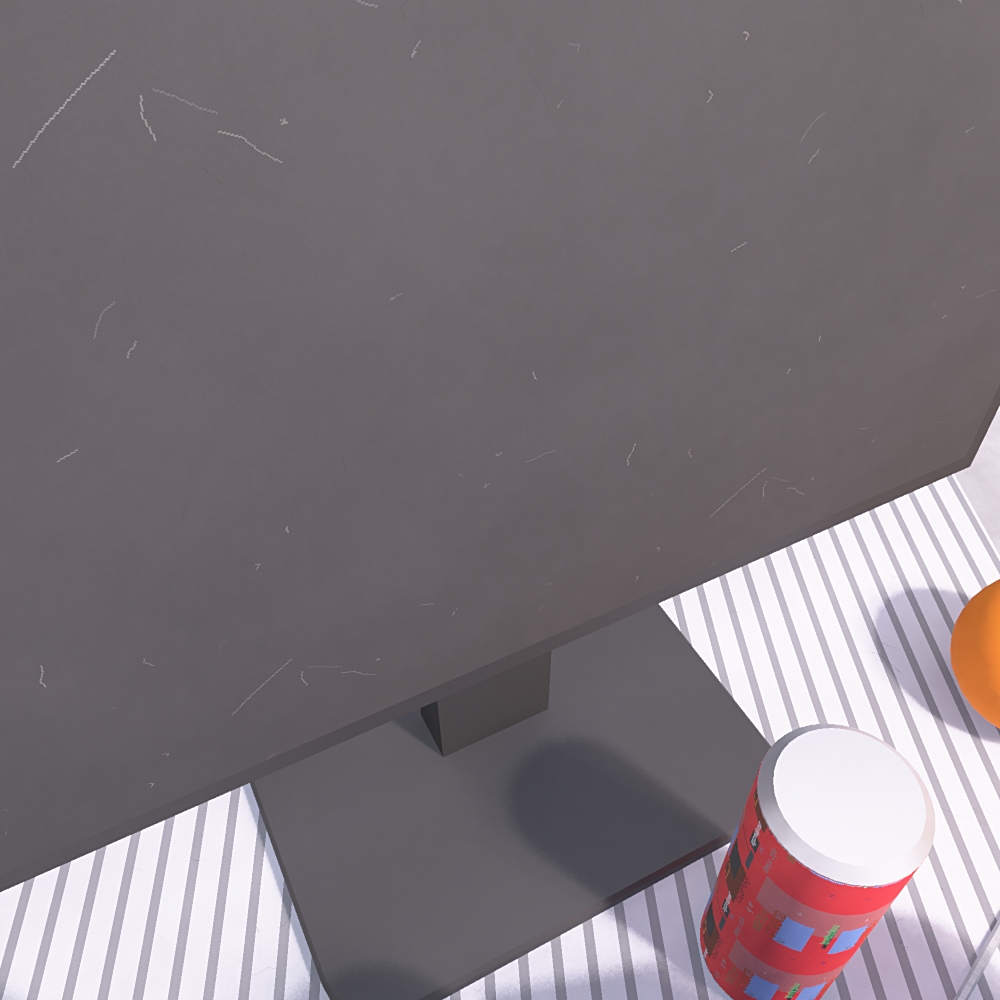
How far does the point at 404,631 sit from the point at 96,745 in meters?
0.106

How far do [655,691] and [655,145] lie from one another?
0.282m

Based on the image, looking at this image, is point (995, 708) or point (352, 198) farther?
point (995, 708)

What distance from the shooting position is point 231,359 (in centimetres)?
23.4

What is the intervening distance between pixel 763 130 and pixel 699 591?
0.965 feet

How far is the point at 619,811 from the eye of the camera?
0.419 meters

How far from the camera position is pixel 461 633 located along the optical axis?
36.0cm

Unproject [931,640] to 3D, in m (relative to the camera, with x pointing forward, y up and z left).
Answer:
(0.492, -0.072, -0.222)

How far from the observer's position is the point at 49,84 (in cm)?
17.7

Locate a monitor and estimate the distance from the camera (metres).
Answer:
(454, 419), 0.283 metres

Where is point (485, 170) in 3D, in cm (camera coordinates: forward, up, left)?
(23.2, 8.0, 0.4)

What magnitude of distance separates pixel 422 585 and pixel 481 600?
3.1cm

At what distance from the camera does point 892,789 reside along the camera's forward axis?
0.293 meters

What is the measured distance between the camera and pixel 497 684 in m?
0.417

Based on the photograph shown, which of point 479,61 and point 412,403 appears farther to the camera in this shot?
point 412,403

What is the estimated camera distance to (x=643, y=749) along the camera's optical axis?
1.443 feet

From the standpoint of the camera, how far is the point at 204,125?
0.195 meters

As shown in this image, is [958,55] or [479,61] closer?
[479,61]
